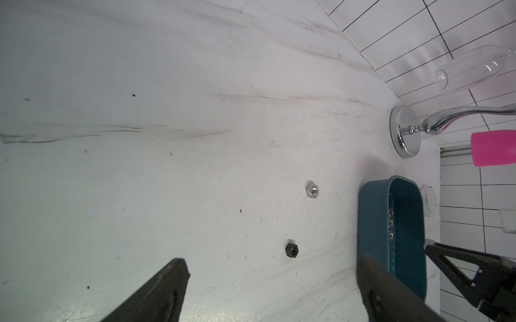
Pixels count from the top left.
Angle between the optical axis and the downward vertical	31°
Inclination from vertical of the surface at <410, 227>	11°
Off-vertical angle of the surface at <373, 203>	13°
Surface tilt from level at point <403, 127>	9°
